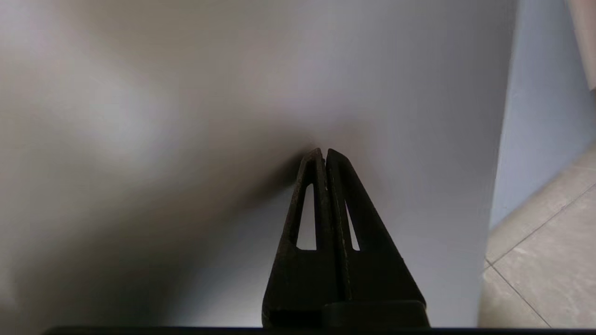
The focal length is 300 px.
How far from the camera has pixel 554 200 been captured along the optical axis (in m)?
0.897

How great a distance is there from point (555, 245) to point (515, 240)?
97 mm

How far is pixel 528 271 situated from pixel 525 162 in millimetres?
376

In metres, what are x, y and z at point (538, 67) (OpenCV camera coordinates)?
(0.432, -0.182, 0.535)

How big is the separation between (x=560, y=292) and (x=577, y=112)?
19.80 inches

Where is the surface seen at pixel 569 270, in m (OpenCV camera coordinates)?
(0.756, 0.285, 0.828)

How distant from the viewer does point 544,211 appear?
0.906m

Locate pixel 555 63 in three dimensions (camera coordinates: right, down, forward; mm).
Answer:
(473, -193, 545)

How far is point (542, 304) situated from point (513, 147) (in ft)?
1.682

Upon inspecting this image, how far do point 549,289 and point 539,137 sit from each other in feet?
1.551

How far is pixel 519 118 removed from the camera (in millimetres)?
614

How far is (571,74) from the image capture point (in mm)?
585

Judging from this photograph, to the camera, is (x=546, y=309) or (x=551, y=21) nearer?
(x=551, y=21)

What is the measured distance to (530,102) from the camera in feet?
1.950

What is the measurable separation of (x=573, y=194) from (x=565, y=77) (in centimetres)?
47.8

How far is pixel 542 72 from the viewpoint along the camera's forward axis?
21.62 inches

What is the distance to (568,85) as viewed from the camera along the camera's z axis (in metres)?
0.608

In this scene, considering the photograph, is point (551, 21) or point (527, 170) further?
point (527, 170)

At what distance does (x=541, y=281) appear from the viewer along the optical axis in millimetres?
863

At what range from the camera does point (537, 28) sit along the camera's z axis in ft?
1.560
